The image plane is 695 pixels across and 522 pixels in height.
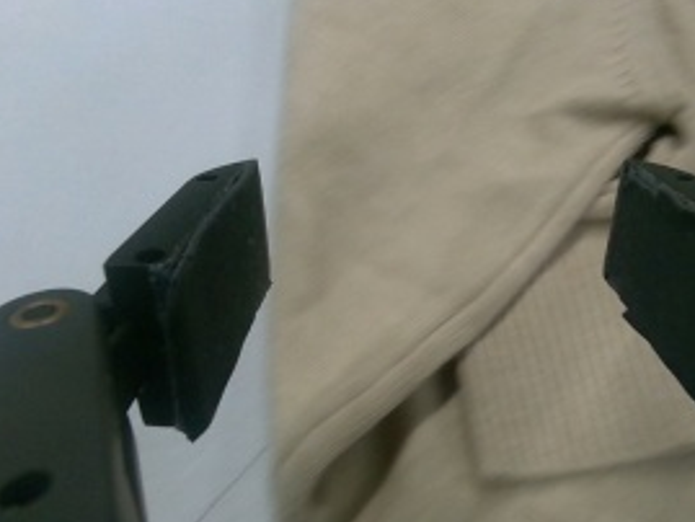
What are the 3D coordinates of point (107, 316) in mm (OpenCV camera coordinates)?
(-33, 8, 81)

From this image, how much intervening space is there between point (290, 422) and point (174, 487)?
3.7 centimetres

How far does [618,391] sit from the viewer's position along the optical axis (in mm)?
139

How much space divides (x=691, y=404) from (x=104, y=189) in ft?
0.64

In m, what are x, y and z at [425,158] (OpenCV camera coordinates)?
(0.027, -0.035, 0.190)

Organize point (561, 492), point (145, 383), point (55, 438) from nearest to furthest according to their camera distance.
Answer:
point (55, 438)
point (145, 383)
point (561, 492)

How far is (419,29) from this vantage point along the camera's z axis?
0.721 feet

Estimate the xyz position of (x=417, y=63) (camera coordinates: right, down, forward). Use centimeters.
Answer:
(2.7, -7.5, 21.0)

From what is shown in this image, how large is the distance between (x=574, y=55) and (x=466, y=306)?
0.11 meters

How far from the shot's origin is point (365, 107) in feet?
0.66

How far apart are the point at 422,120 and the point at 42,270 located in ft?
0.45

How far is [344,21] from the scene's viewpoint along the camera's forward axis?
0.736 feet

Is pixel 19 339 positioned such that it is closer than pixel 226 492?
Yes

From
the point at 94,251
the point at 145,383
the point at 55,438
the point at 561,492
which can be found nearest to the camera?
the point at 55,438

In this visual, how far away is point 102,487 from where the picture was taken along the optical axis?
5.5 cm

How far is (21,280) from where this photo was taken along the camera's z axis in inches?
7.49

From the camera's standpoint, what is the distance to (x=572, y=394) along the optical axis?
142mm

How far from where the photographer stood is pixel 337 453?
0.15 meters

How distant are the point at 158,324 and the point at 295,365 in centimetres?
8.0

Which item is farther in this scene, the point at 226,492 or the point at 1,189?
the point at 1,189

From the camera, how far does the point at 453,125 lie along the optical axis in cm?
19.5

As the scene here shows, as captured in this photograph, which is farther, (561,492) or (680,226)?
(561,492)

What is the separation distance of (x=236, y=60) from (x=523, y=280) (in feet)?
0.47
